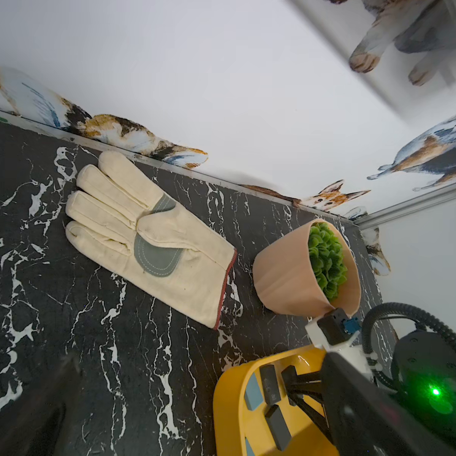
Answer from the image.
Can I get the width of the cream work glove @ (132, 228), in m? roughly 0.126 metres
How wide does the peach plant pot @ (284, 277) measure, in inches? roughly 6.6 inches
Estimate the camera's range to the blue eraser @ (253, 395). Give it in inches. roughly 13.7 inches
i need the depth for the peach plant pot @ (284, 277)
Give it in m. roughly 0.371 metres
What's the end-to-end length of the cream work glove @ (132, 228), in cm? roughly 24.3 centimetres
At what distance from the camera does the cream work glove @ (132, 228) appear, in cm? roughly 32.4 centimetres
